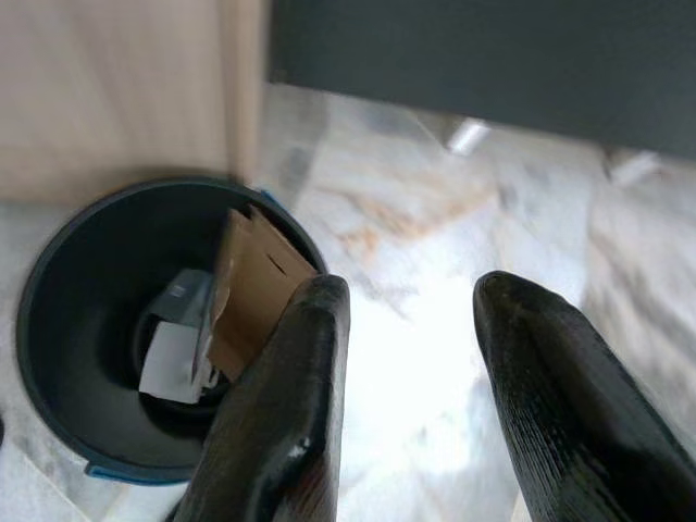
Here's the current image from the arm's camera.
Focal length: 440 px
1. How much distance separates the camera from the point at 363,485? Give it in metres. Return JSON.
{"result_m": 0.699}
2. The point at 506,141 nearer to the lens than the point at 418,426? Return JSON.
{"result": false}
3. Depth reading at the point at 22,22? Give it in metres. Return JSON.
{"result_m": 0.293}
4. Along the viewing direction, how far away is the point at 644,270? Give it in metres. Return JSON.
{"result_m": 0.957}
